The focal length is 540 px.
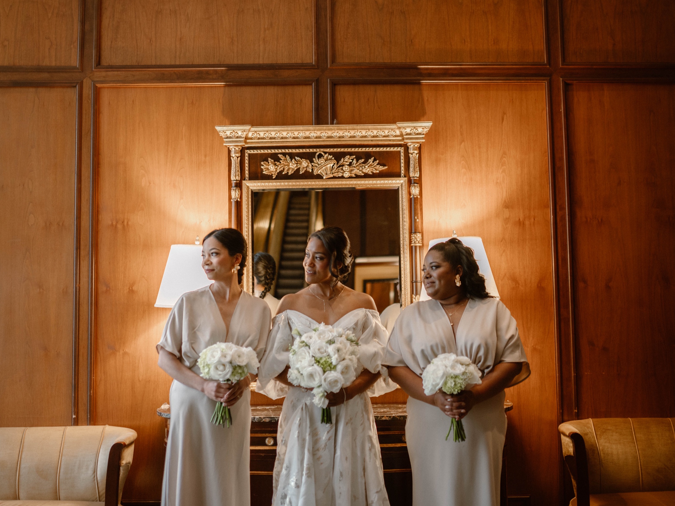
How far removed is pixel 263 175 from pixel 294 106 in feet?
2.05

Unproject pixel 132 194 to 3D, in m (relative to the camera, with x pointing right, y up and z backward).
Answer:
(-1.57, 0.45, -4.14)

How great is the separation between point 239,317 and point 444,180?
1978mm

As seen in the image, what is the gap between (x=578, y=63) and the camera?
4196mm

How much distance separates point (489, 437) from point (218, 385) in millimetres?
1423

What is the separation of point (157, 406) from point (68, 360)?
758mm

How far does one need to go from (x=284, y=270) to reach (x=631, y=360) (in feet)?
8.90

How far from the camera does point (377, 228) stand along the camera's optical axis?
3.95 meters

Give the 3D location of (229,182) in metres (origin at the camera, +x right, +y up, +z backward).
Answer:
(-0.83, 0.54, -4.11)

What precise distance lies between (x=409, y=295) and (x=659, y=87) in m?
2.62

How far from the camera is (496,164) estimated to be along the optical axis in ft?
13.6

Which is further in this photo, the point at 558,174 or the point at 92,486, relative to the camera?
the point at 558,174

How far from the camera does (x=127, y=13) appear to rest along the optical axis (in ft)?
14.0

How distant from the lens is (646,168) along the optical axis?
13.6 ft

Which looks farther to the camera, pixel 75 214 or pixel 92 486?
pixel 75 214

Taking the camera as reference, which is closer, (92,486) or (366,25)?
(92,486)

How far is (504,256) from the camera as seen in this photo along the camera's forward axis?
13.3 feet

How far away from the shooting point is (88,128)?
13.7 ft

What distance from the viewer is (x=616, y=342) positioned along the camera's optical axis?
4.04 meters

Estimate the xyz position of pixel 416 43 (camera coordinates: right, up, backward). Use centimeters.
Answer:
(63, 166, -423)

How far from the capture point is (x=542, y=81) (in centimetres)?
420
